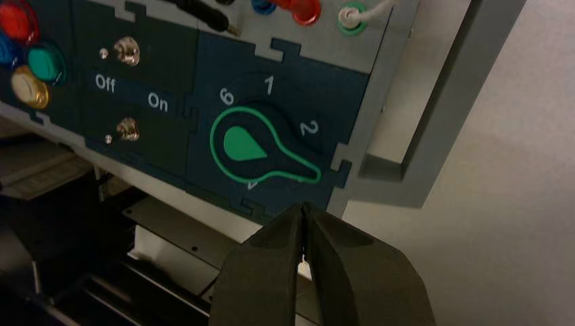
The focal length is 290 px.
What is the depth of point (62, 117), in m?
0.231
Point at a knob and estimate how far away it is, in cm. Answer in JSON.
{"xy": [254, 149], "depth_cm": 15.2}
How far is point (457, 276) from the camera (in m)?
0.250
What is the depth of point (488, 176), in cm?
21.5
